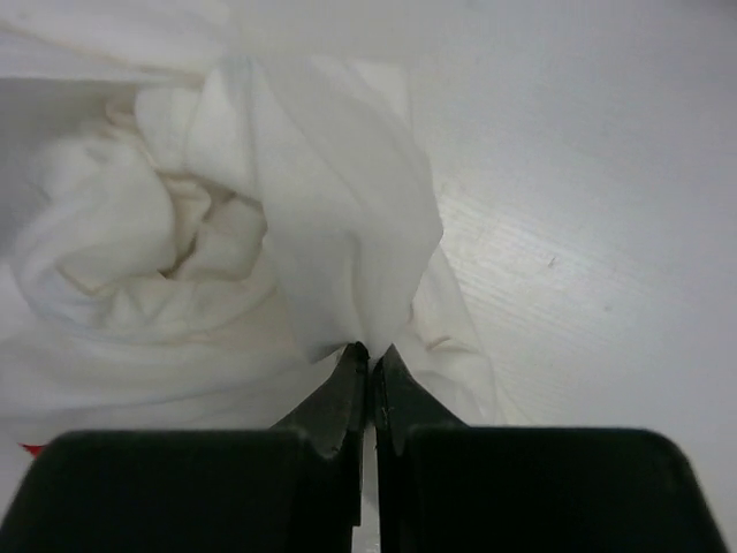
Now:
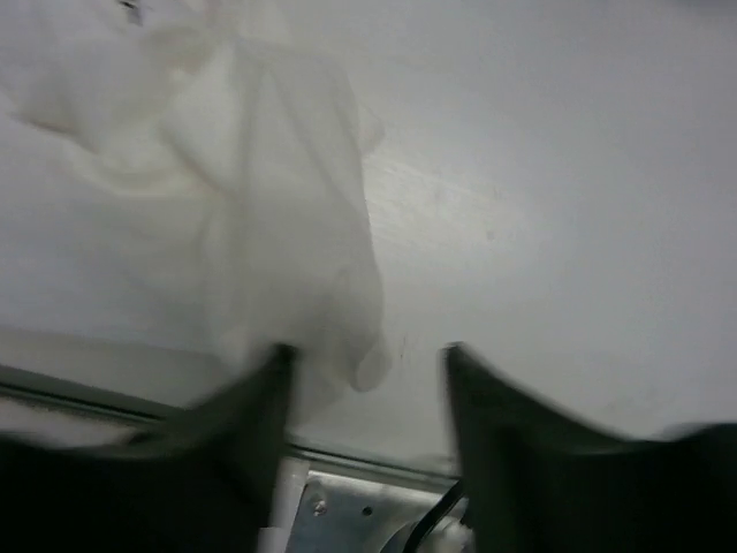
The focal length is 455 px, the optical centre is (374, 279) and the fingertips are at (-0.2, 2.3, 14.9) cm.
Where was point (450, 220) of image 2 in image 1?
[565, 290]
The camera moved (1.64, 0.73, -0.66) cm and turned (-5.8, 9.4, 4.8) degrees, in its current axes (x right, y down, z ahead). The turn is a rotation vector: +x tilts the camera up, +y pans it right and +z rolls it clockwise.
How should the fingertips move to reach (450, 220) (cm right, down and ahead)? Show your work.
Same point in image 1: (565, 290)
Lens distortion: small
With the camera's turn undone = (565, 290) rotated by (5.8, -9.4, -4.8) degrees = (481, 232)
Shift in x = 481 - 450 = 31 px
Pixels from centre = 481 - 374 = 107 px
Depth = (focal length * move right - pixels from centre * move ahead) / shift = (455 * 1.64 - 107 * (-0.66)) / 31 = (746.2 - (-70.62)) / 31 = 816.82 / 31 = 26.3 cm
Right of the camera = (x - centre x) * depth / focal length = (450 - 374) * 26.3 / 455 = 4.4 cm
Down from the camera = (y - centre y) * depth / focal length = (220 - 279) * 26.3 / 455 = -3.4 cm
From the fingertips = (right, down, depth) - fingertips = (4.4, -3.4, 26.3) - (-0.2, 2.3, 14.9) = (4.6, -5.7, 11.4) cm
Would closing now pinch that exact spot? no
